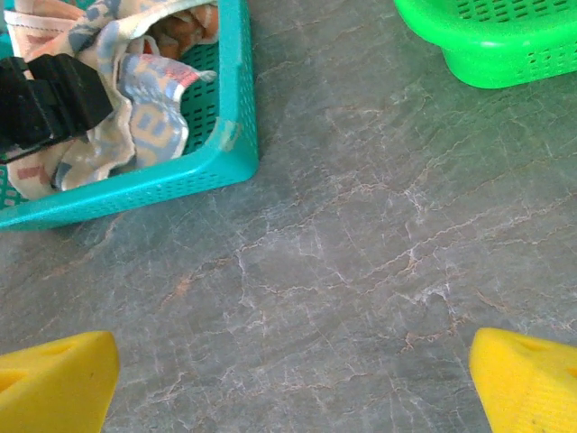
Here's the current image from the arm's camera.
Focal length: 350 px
* **farther from camera (the teal basket @ (236, 108) vs the towels @ (149, 122)):** the towels
* **farther from camera (the green basket @ (496, 54) vs the point at (518, 194)):** the point at (518, 194)
* **farther from camera (the point at (183, 245) vs the point at (238, 373)):** the point at (183, 245)
* **distance between the towels @ (149, 122) and the point at (210, 420):** 259 millimetres
